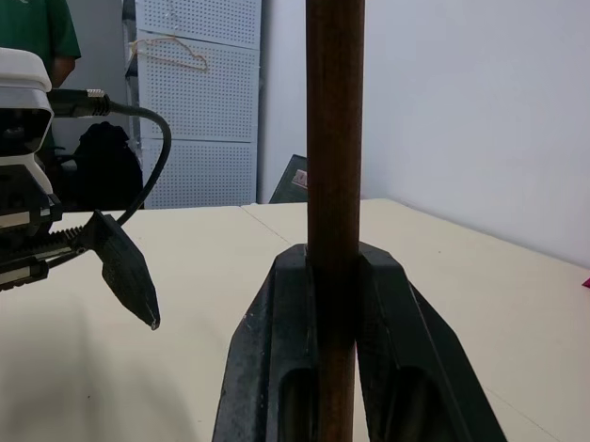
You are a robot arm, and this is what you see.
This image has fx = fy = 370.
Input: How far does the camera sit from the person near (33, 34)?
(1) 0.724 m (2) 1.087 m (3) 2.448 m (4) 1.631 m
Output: (2) 1.087 m
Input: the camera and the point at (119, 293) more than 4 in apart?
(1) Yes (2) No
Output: (1) Yes
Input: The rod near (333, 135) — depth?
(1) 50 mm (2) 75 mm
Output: (2) 75 mm
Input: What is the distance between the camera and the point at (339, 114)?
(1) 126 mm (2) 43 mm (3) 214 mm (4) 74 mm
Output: (4) 74 mm
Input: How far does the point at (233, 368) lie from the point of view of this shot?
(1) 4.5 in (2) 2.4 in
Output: (2) 2.4 in
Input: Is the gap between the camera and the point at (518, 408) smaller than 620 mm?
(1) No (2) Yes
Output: (2) Yes
